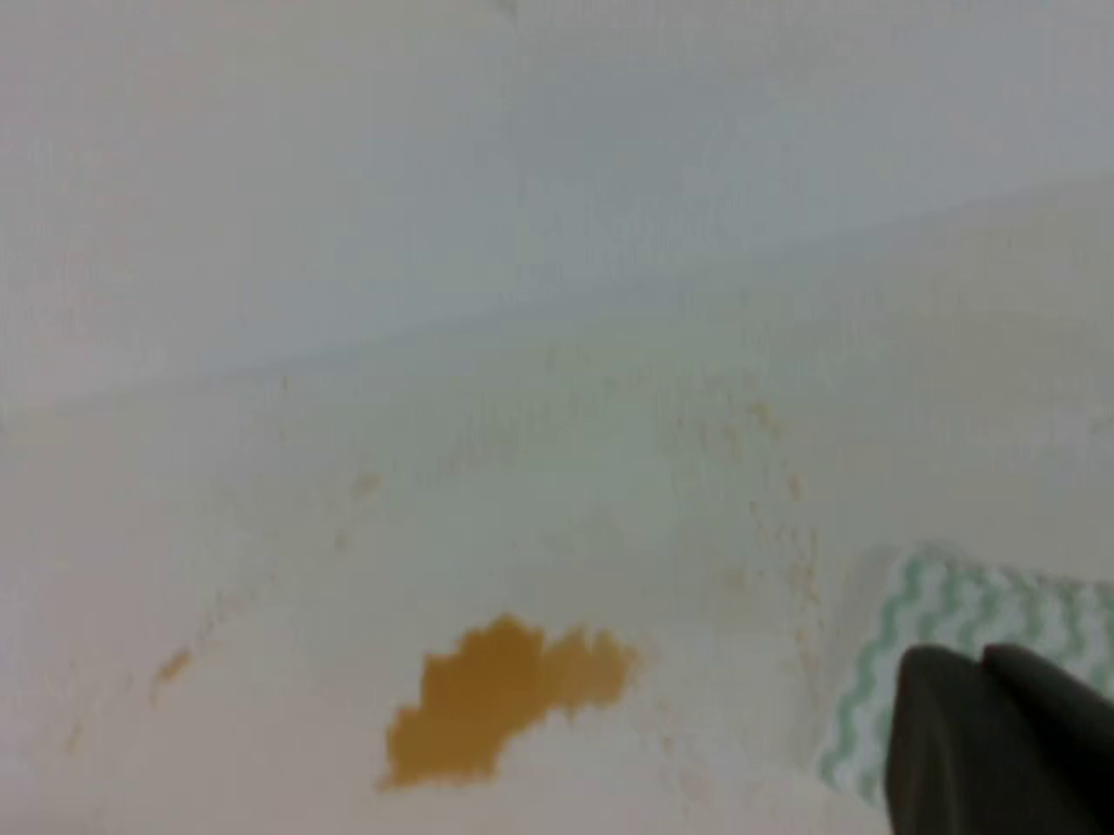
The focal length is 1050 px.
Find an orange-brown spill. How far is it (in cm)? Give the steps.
Pixel: (496, 694)
Endpoints: (387, 758), (600, 631)
Size in the image = √((600 − 387)² + (758 − 631)²) = 248 px
Real size ≈ 10.8 cm
Depth = focal length × real size ÷ size in the image = 1050 × 10.8 ÷ 248 = 45.7 cm
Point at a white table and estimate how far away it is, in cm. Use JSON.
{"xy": [263, 524], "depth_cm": 59.1}
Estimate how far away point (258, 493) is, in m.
0.61
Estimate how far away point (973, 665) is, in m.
0.11
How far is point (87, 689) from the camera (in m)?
0.56
